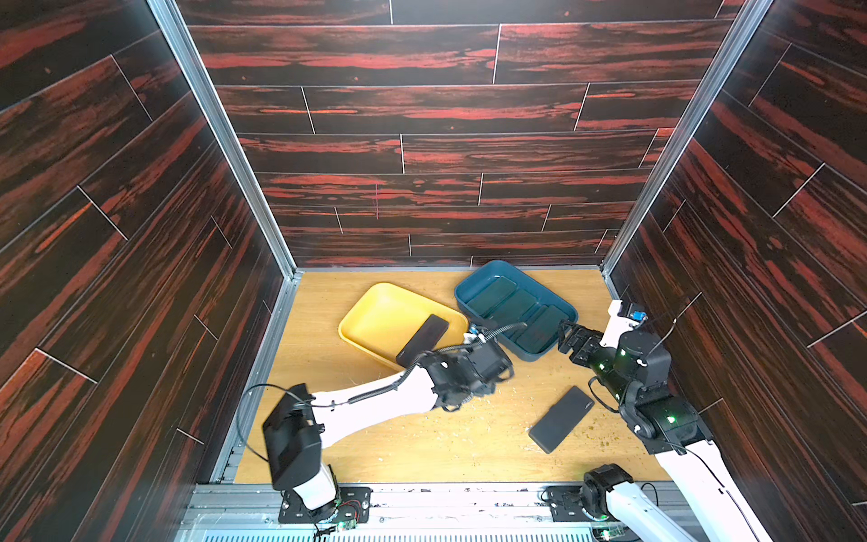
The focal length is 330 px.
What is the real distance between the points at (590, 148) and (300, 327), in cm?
100.8
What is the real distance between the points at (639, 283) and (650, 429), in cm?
73.6
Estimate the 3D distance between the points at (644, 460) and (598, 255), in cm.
69.4
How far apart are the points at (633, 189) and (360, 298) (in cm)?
90.6
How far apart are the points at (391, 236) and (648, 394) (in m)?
0.870
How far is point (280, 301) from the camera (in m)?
1.194
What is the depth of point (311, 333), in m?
1.064
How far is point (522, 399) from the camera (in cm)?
91.4
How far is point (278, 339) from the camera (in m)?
1.048
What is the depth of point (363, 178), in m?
0.965
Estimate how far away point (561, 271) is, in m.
1.219
